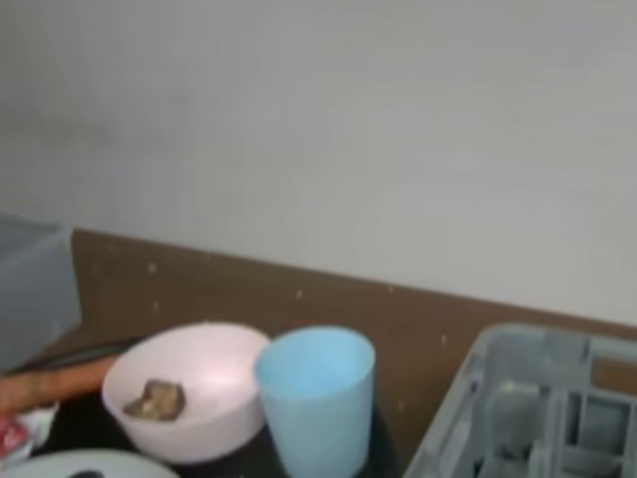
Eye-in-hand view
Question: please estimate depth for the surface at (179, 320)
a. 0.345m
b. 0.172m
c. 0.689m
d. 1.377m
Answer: c

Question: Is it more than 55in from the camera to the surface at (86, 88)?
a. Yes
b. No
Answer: b

